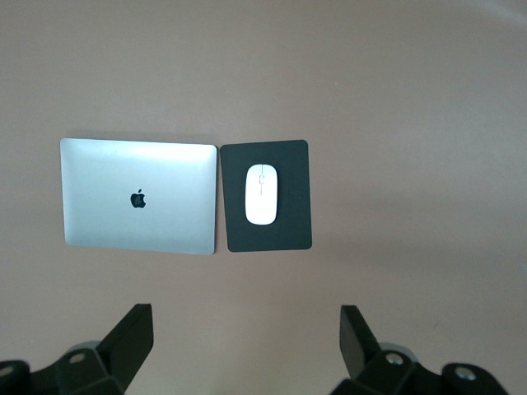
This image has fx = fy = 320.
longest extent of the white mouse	11.3 centimetres
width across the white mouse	5.7 centimetres
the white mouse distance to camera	58.4 centimetres
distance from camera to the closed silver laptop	61.3 centimetres
